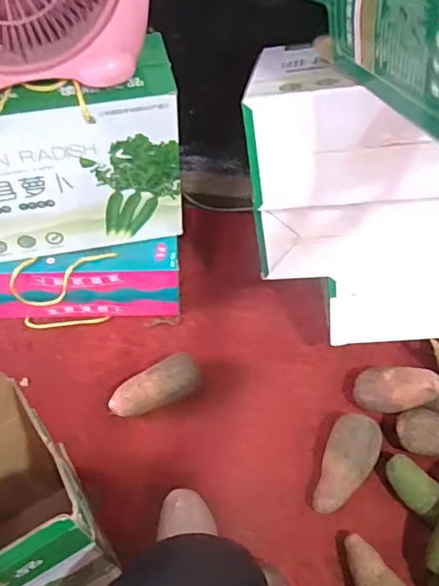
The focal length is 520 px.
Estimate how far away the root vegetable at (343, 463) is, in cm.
80.3
